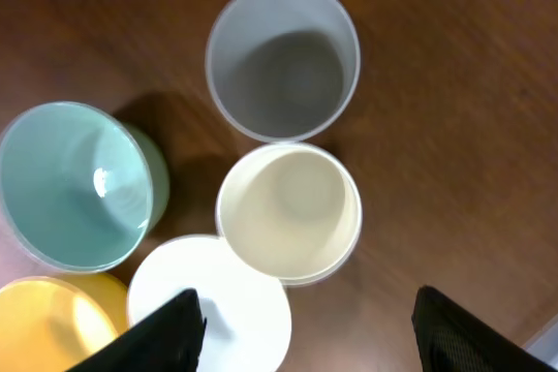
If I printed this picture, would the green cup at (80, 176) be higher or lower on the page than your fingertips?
Higher

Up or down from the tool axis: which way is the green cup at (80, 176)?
Down

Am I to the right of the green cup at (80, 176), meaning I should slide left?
Yes

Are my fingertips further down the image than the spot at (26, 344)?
No

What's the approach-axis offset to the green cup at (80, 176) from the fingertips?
0.19m

